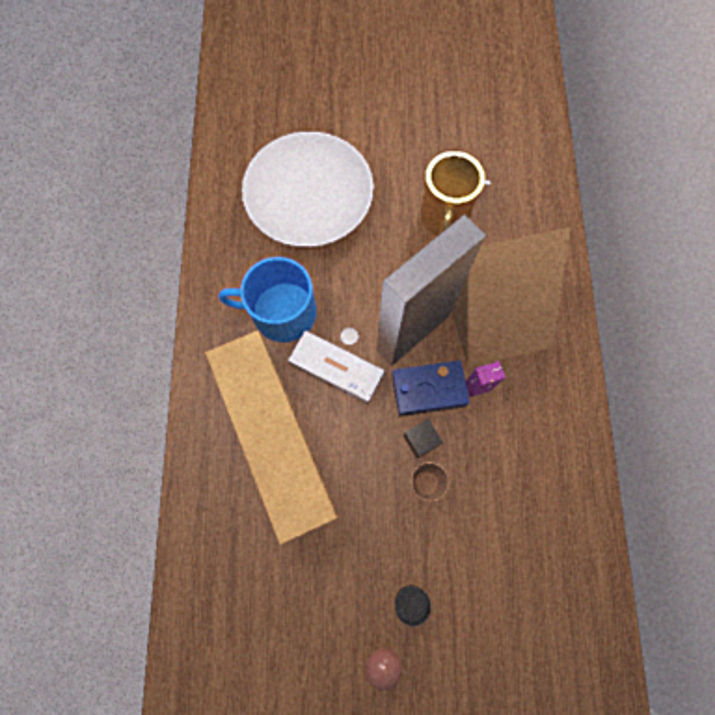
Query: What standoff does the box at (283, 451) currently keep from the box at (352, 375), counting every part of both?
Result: 19 mm
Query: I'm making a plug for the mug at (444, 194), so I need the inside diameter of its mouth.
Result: 67 mm
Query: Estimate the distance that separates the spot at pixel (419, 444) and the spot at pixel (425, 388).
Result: 76 mm
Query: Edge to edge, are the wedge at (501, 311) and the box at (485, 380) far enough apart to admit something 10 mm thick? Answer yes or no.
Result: yes
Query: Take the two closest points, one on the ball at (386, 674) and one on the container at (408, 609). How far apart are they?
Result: 33 mm
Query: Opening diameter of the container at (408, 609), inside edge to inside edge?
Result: 41 mm
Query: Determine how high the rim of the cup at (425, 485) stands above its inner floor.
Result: 37 mm
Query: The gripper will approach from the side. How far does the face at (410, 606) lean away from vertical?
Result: 89°
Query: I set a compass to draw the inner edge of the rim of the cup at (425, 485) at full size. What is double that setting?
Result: 44 mm
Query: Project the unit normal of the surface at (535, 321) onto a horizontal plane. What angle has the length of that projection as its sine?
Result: 57°
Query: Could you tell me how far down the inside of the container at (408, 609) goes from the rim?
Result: 17 mm
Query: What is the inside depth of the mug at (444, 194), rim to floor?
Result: 93 mm
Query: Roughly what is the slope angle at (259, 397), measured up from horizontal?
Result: 0°
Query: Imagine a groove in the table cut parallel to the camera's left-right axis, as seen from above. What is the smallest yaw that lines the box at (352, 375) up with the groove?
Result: 27°
